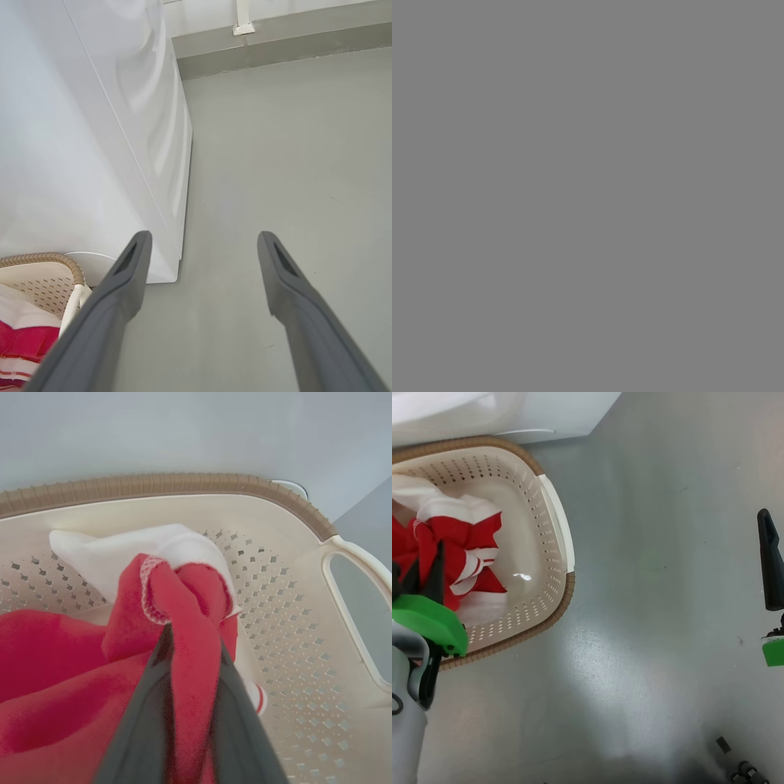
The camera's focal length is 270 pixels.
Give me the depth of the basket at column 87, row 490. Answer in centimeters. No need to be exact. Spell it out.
Sixteen centimetres.
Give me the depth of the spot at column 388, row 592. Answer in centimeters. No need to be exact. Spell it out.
Eighteen centimetres.
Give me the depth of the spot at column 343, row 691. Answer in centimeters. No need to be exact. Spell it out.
Twenty-one centimetres.
